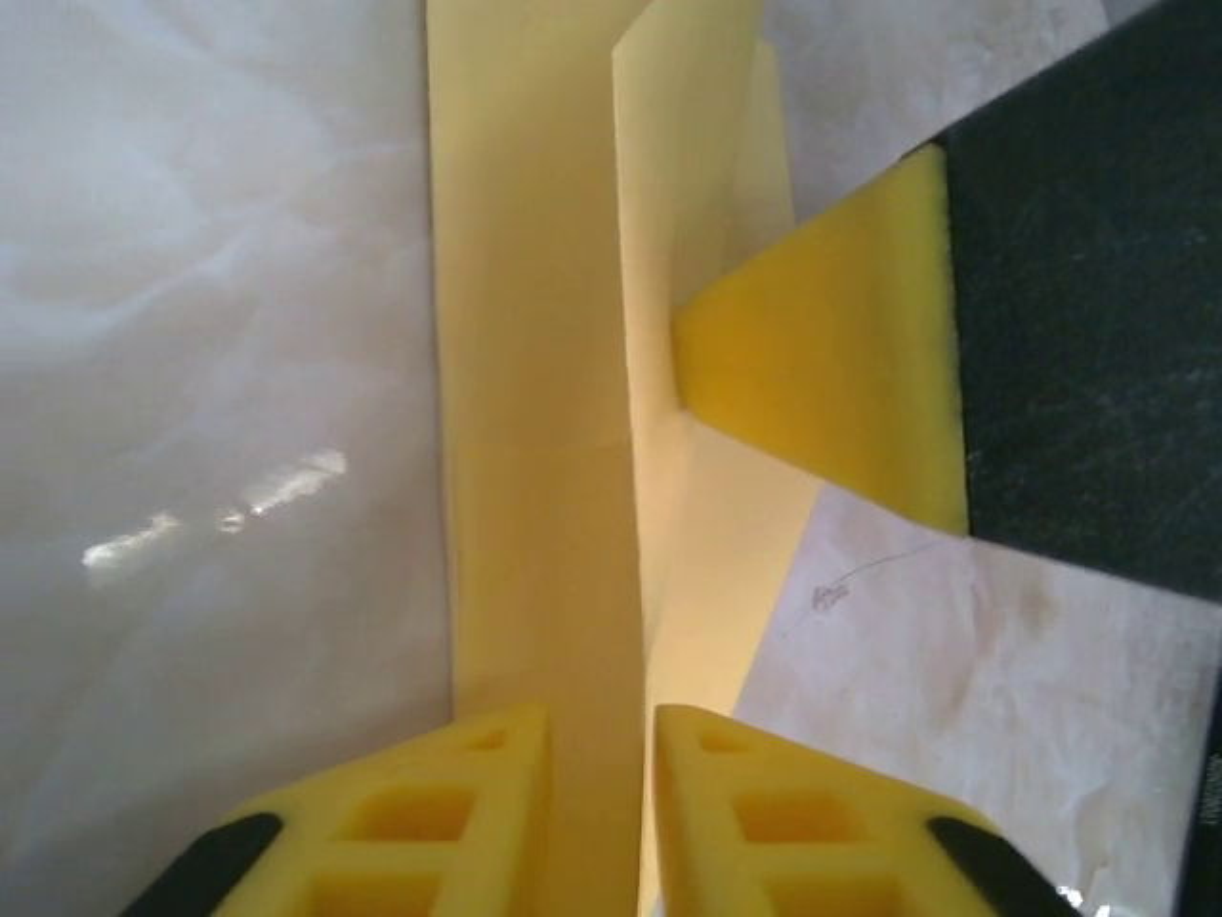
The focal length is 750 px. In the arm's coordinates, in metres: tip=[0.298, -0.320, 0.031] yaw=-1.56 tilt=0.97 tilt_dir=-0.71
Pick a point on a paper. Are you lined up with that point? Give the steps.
Paper: pixel (535, 383)
Going straight down, the gripper lands at: (587, 736)
Error right in the image ≈ -0.006 m
Error up in the image ≈ 0.047 m
Image right, in the arm's axes = (cos(yaw), sin(yaw)) = (cos(-1.56), sin(-1.56)) = (0.011, -1.000)
Image up, in the arm's axes = (-sin(yaw), cos(yaw)) = (1.000, 0.011)
Move = error right * image right + error up * image up = -0.006 * (0.011, -1.000) + 0.047 * (1.000, 0.011) = (0.047, 0.007) m
Goal = tip + move = (0.298, -0.320) + (0.047, 0.007) = (0.345, -0.313) m
Length of the move = sqrt(0.047^2 + 0.007^2) = 0.048 m
Lined up (within 0.02 m)? 0.048 >= 0.02, so no
